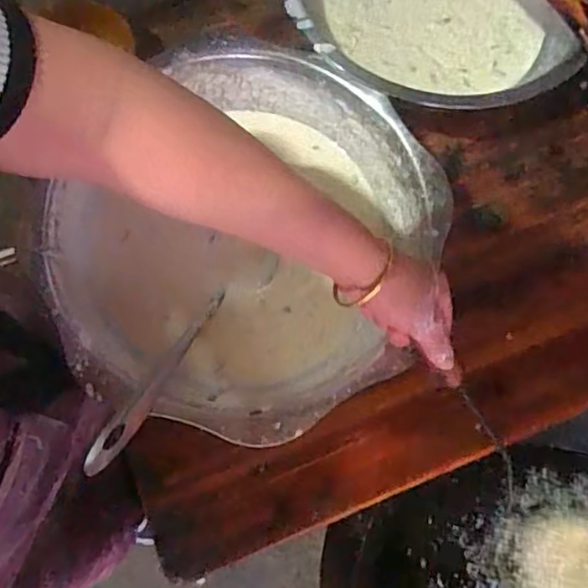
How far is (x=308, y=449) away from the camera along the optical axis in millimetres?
573

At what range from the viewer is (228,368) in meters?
0.55

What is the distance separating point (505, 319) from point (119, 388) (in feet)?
1.22

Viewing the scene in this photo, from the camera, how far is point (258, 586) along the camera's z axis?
1.25 m

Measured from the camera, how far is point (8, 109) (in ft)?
0.91

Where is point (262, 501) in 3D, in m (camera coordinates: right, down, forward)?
(-0.029, 0.182, 0.558)

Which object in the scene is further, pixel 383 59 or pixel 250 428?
pixel 383 59

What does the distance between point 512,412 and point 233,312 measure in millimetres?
274

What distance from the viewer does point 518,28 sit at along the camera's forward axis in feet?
2.18

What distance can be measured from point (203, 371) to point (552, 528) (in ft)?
1.41

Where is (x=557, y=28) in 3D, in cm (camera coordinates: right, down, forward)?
(29.1, -29.5, 66.6)

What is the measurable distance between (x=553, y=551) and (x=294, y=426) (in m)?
0.38

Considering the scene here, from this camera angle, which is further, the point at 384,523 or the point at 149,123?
the point at 384,523

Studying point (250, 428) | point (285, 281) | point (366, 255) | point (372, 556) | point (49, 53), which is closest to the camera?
point (49, 53)

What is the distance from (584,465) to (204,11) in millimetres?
680

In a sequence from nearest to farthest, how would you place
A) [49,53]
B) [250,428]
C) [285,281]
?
[49,53] → [250,428] → [285,281]

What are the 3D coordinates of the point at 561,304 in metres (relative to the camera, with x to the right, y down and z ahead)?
(0.265, 0.008, 0.624)

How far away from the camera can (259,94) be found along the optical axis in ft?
1.96

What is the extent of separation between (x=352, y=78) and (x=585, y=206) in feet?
0.96

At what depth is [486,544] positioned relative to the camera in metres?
0.70

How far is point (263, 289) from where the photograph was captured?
0.57 meters

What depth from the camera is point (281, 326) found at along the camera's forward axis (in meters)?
0.57

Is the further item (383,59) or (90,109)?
(383,59)
